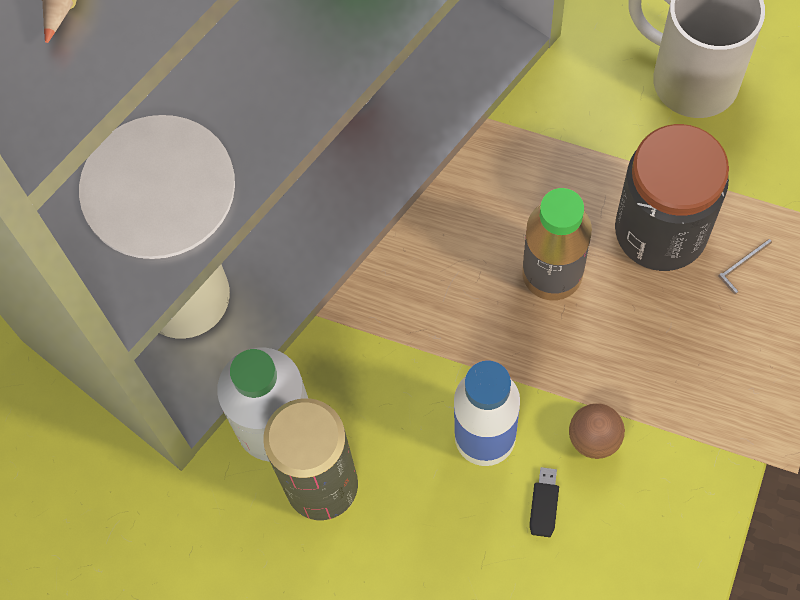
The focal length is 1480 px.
Would you say the bottle @ x=486, y=414 lies more than 140 centimetres from where the camera is?
A) Yes B) No
B
Would you say the USB stick @ x=544, y=504 lies more than 40 centimetres from where the camera is?
A) Yes B) No
A
Would you say the spot at pixel x=7, y=51 lies more than 90 centimetres from where the camera is?
A) Yes B) No
B
Would you say the spot at pixel x=84, y=562 lies more than 50 centimetres from where the camera is?
A) Yes B) No
A
Would you say the spot at pixel x=524, y=218 lies more than 300 centimetres from where the camera is?
A) No B) Yes
A
Would you say the spot at pixel x=552, y=409 lies more than 80 centimetres from where the camera is?
A) Yes B) No
A
